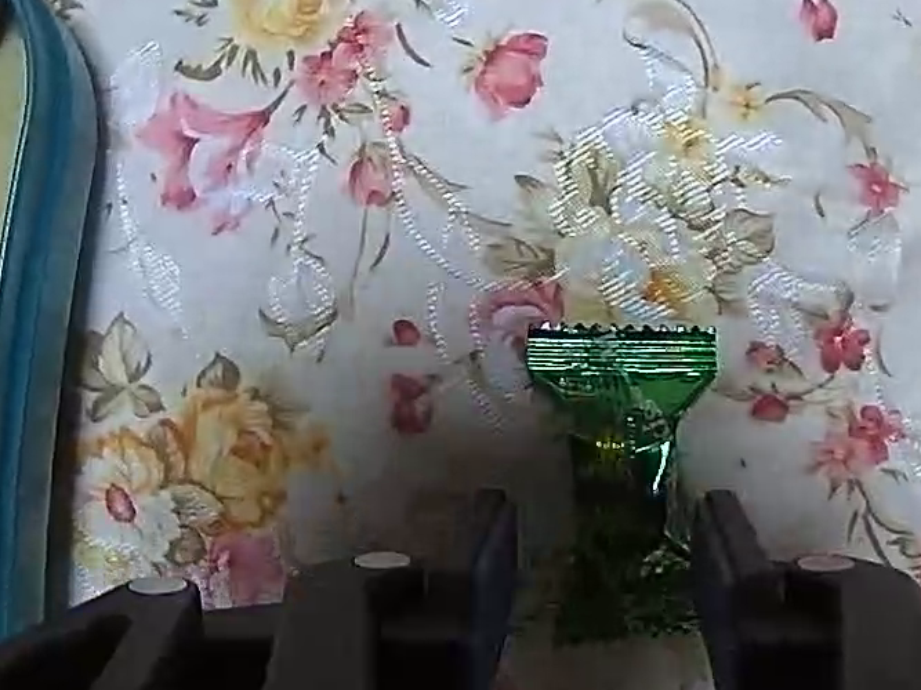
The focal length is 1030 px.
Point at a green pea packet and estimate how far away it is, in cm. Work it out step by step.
Location: (620, 388)
Endpoints: (620, 329), (620, 638)
Size in the image = 638 − 329 = 309 px
Physical size ≈ 5.9 cm
Distance from the camera = focal length × physical size ÷ size in the image = 1030 × 5.9 ÷ 309 = 19.7 cm
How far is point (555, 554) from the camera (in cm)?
18.8
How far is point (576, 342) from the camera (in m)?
0.187
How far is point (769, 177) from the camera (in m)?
0.198
